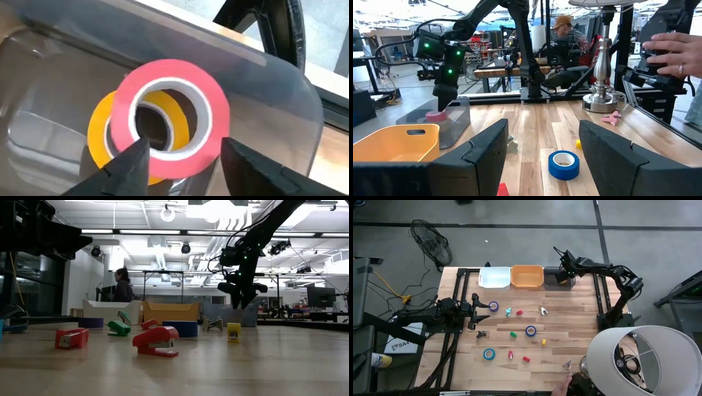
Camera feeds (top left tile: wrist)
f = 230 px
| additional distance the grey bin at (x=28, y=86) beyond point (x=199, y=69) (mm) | 44 |
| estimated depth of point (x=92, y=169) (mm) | 158 |
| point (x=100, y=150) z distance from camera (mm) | 130 |
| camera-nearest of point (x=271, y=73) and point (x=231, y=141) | point (x=231, y=141) |
